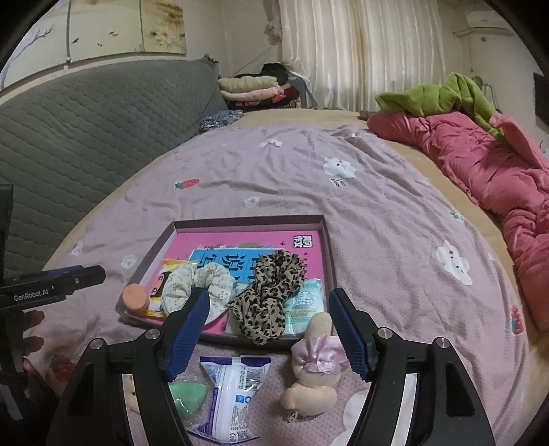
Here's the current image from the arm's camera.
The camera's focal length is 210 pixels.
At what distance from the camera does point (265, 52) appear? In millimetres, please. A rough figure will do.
1875 mm
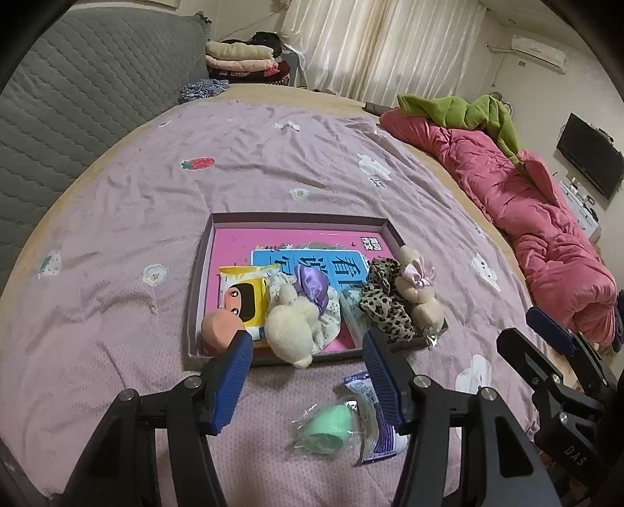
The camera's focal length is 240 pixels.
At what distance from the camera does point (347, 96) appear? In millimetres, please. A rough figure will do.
2118 mm
